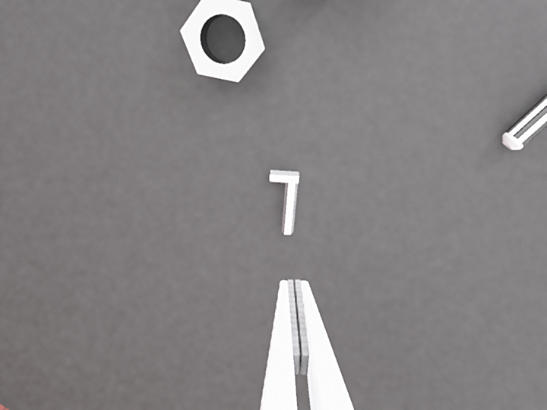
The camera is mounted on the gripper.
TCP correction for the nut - Left by 4.5 centimeters and up by 8.5 centimeters
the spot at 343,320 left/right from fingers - Right by 4.9 centimeters
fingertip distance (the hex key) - 10.7 centimeters
